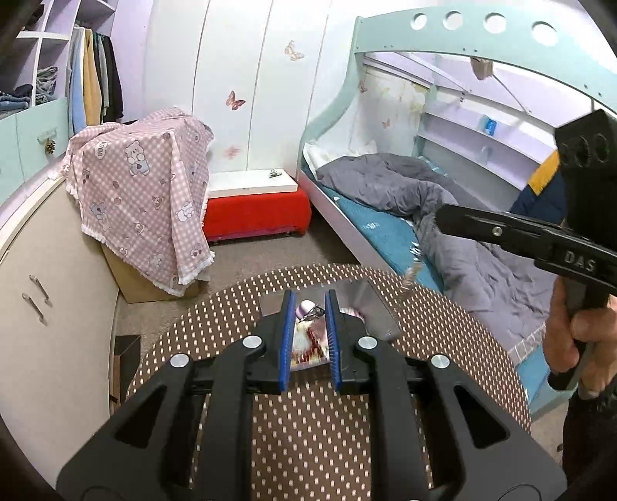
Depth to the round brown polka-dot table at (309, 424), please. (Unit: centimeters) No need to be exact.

20cm

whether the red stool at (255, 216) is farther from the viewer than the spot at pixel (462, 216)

Yes

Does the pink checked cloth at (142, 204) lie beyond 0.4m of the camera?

Yes

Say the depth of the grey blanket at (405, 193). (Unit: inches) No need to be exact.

46in

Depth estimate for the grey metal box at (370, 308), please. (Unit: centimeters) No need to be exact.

26cm

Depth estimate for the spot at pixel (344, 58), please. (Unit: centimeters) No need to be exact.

132cm

